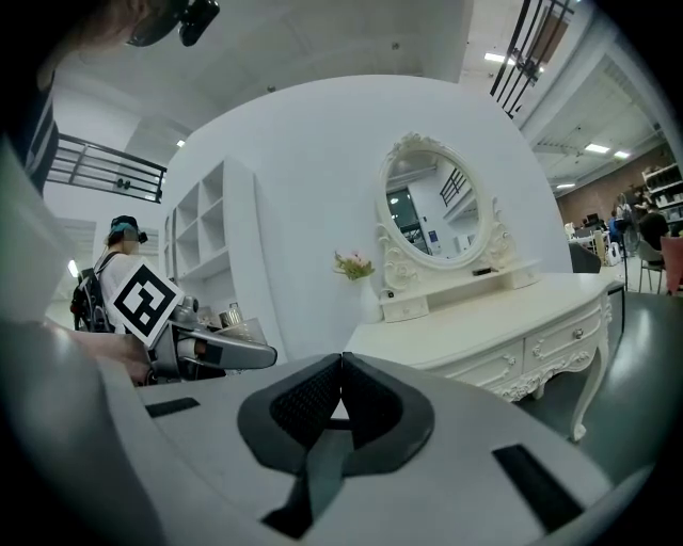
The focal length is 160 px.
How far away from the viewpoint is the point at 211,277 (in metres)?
1.035

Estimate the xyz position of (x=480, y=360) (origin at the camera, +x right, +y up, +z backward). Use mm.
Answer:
(292, -188, -252)

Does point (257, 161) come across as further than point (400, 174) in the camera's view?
Yes

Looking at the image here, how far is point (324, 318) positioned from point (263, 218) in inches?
28.73

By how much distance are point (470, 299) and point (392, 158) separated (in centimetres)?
73.4

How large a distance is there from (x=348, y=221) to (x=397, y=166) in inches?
14.82

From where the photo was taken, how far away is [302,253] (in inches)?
34.13

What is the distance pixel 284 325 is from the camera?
0.899 meters

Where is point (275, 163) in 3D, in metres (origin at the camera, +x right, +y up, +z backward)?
(-0.449, 0.734, -0.924)

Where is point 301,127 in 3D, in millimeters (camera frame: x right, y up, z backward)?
(-282, 1002, -875)

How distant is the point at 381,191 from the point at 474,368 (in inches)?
28.99

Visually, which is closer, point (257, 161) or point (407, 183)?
point (407, 183)

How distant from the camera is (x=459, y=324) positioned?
1.289ft

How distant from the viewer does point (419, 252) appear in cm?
65.3

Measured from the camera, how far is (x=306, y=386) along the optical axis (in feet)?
0.218

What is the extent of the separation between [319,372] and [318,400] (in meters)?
0.016

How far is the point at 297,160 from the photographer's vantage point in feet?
2.888

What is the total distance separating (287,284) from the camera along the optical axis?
89.2 centimetres

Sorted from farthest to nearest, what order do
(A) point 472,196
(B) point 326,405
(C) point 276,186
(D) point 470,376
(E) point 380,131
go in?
1. (C) point 276,186
2. (E) point 380,131
3. (A) point 472,196
4. (D) point 470,376
5. (B) point 326,405

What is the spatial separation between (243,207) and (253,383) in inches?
41.75

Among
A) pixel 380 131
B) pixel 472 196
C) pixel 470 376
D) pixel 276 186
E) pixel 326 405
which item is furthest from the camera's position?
pixel 276 186

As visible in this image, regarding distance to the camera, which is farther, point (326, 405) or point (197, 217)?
point (197, 217)

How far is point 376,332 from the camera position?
1.790ft
